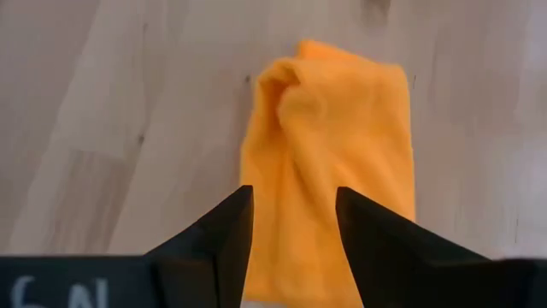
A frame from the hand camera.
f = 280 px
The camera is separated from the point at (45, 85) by 152 mm.
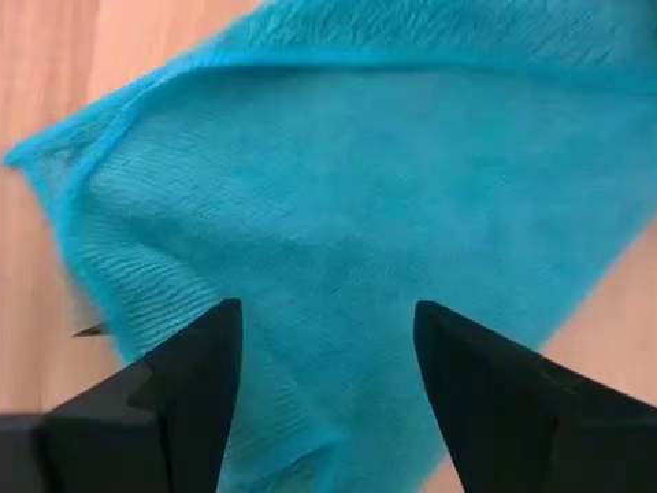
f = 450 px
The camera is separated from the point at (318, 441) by 130 mm.
